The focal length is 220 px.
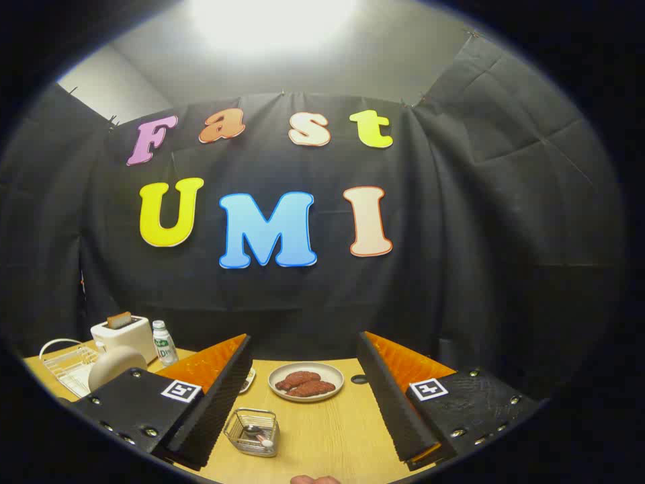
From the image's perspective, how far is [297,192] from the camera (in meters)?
0.78

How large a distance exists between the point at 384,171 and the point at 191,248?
832mm

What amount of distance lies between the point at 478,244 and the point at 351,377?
65.1 cm

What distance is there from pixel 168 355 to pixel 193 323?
0.27 m

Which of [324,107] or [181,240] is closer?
[181,240]

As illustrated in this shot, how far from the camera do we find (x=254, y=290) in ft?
2.36

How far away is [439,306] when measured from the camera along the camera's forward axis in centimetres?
74.4

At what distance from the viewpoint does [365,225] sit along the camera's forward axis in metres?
0.80

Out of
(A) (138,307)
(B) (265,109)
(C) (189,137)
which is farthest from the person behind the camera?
(B) (265,109)

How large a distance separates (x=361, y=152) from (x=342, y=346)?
886mm

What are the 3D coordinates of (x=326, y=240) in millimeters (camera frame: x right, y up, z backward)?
(16, 7, -777)

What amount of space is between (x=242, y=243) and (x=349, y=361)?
58.4 cm

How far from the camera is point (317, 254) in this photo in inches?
30.16

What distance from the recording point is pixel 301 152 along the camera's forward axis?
0.81m

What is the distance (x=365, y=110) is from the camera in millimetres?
885

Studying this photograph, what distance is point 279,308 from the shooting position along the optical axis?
2.370 ft

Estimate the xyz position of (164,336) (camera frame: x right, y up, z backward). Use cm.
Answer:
(-41.7, -28.5, -41.9)

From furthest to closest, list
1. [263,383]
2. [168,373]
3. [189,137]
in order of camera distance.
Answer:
[189,137] > [263,383] > [168,373]

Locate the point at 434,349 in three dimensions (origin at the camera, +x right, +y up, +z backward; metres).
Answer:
(0.473, -0.497, -0.721)

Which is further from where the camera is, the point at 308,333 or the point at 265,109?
the point at 265,109

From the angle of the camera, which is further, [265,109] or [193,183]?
[265,109]

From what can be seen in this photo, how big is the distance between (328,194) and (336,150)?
0.763 feet

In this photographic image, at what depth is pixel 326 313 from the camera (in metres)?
0.74
